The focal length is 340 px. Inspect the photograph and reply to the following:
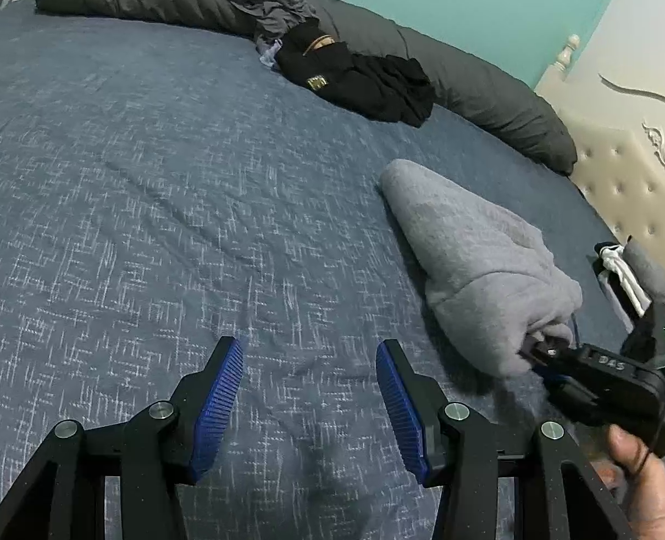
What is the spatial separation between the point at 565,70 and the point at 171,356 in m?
1.69

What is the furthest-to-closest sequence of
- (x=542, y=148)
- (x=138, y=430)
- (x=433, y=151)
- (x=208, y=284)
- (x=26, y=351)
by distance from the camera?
(x=542, y=148), (x=433, y=151), (x=208, y=284), (x=26, y=351), (x=138, y=430)

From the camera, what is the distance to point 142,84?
346 millimetres

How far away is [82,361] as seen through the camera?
0.490 feet

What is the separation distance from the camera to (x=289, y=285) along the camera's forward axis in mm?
254

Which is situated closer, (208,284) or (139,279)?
(139,279)

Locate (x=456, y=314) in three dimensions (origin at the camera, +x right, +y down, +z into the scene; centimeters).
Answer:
(10.1, 3.7, 26.2)

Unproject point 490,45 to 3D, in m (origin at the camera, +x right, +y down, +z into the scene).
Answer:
(0.643, -0.866, 1.007)

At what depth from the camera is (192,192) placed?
0.872ft

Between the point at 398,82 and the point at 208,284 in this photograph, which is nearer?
the point at 208,284

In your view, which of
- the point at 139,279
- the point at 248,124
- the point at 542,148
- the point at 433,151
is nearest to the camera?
the point at 139,279

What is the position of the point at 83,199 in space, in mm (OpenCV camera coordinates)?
(-194, -53, 208)

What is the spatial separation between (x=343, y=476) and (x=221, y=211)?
0.22 m

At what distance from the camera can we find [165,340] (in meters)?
0.18

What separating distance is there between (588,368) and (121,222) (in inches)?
14.57

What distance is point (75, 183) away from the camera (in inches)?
8.35

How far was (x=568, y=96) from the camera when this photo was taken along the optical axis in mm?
1017

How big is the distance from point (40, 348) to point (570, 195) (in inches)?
49.93

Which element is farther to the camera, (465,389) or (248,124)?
(248,124)

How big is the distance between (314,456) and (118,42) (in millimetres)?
662

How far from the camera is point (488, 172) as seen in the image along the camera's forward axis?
2.261ft

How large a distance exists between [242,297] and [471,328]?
0.581 feet

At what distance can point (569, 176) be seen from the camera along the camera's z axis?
40.42 inches
